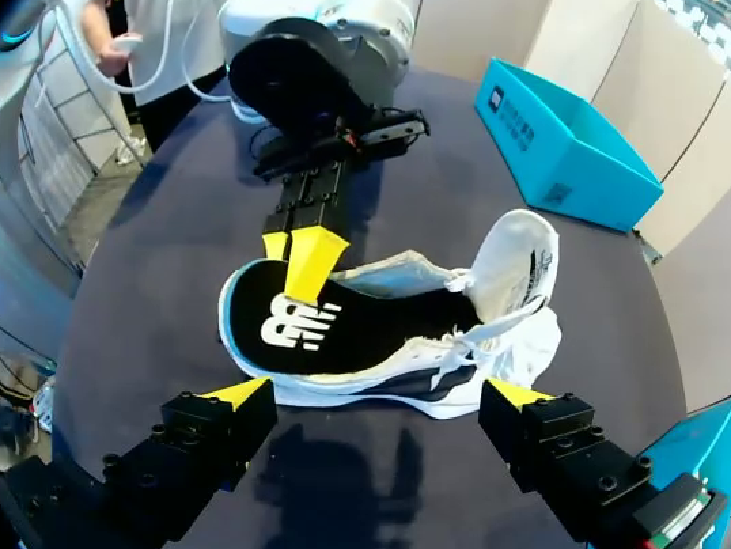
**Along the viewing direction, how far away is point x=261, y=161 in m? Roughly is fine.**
0.19 m, roughly.

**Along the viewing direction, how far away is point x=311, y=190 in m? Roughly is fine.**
0.16 m, roughly.

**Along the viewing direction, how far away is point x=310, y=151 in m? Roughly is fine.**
0.17 m, roughly.

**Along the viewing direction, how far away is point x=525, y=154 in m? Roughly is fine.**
0.39 m, roughly.

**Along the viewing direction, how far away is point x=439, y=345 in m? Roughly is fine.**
0.15 m, roughly.

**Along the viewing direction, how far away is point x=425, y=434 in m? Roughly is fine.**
0.22 m, roughly.

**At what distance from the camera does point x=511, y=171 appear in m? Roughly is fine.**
Approximately 0.43 m.

